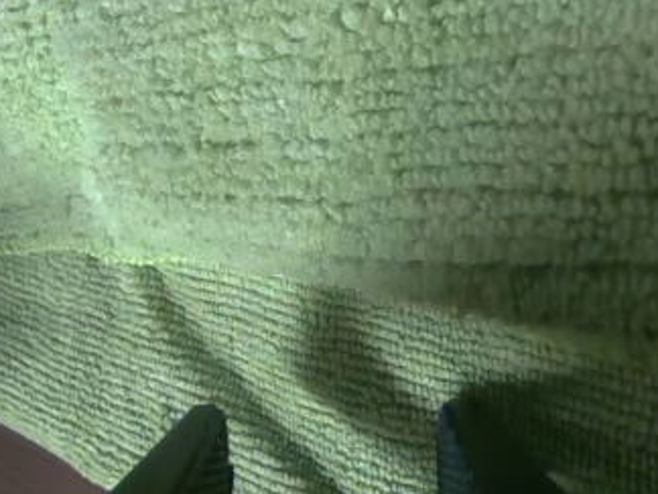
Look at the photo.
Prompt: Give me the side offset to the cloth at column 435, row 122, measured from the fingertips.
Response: Something like 13 millimetres to the right.

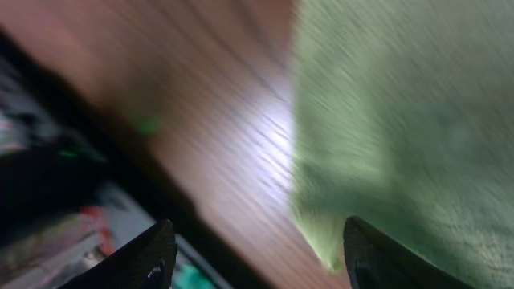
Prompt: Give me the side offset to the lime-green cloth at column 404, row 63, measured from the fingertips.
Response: Something like 66 millimetres to the right.

